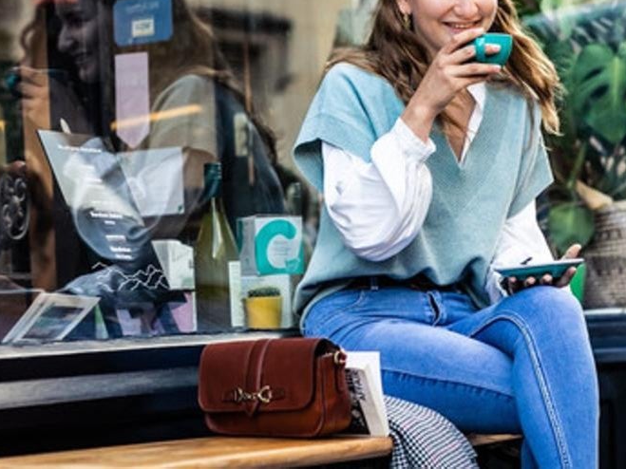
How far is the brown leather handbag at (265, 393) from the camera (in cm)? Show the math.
Edge pixels: (197, 387), (349, 387)
Actual span ≈ 29.2 cm
Span in pixels = 349 − 197 = 152 px
Focal length ≈ 1880 px
Depth = focal length × actual span / span in pixels = 1880 × 29.2 / 152 = 361.2 cm
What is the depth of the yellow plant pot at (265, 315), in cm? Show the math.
Edge pixels: (244, 313), (282, 313)
Actual span ≈ 9.5 cm
Span in pixels = 282 − 244 = 38 px
Depth = focal length × actual span / span in pixels = 1880 × 9.5 / 38 = 470.0 cm
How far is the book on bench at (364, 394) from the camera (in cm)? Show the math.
Edge pixels: (360, 351), (373, 437)
Actual span ≈ 16.5 cm
Span in pixels = √((373 − 360)² + (437 − 351)²) = 87 px
Depth = focal length × actual span / span in pixels = 1880 × 16.5 / 87 = 356.6 cm
